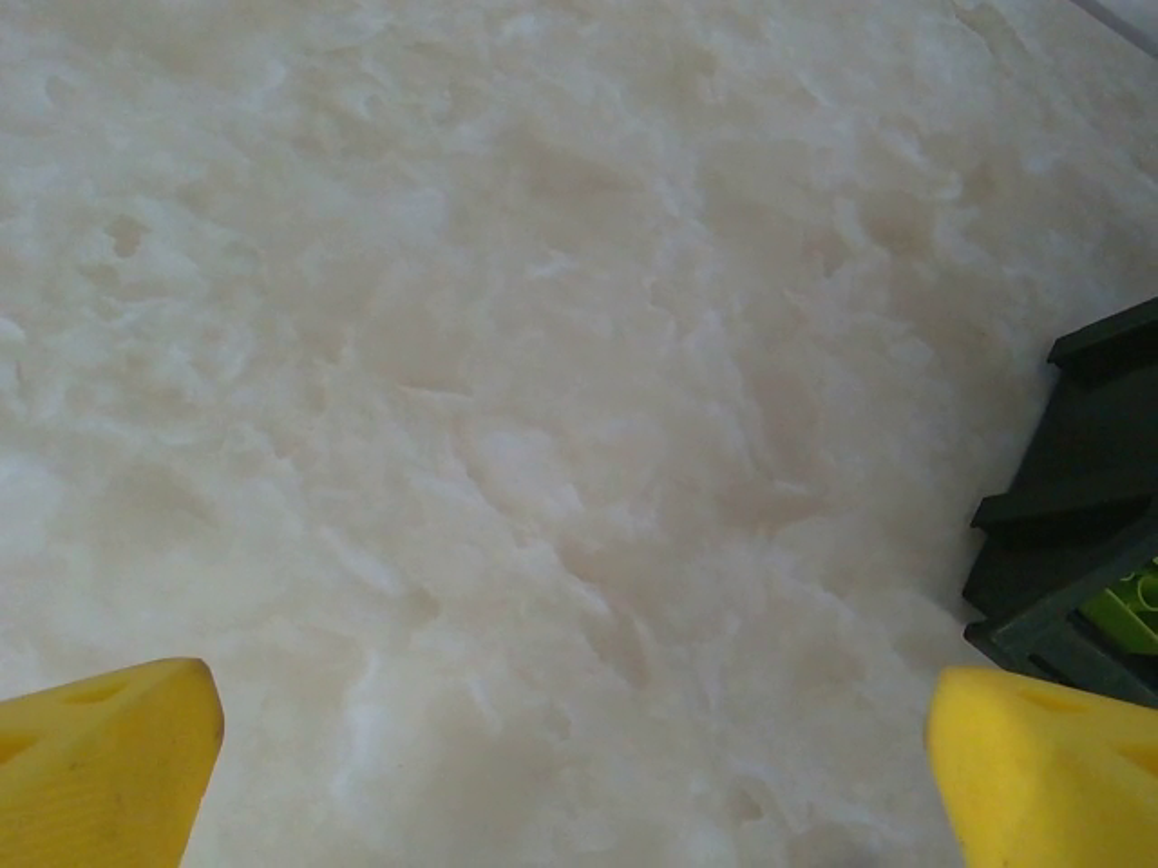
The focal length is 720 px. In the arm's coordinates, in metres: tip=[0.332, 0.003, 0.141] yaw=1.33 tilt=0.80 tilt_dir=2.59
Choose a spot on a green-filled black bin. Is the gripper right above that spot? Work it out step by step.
Green-filled black bin: pixel (1077, 509)
Going straight down, the gripper lands at: (441, 675)
Error right in the picture ≈ 0.192 m
Error up in the picture ≈ 0.052 m
Picture right, in the arm's axes = (cos(yaw), sin(yaw)) = (cos(1.33), sin(1.33)) = (0.238, 0.971)
Picture up, in the arm's axes = (-sin(yaw), cos(yaw)) = (-0.971, 0.238)
Move = error right × picture right + error up × picture up = 0.192 × (0.238, 0.971) + 0.052 × (-0.971, 0.238) = (-0.005, 0.199) m
Target = tip + move = (0.332, 0.003) + (-0.005, 0.199) = (0.327, 0.202) m
Distance to move = √((-0.005)² + 0.199²) = 0.199 m
Lined up (within 0.02 m)? 0.199 ≥ 0.02, so no
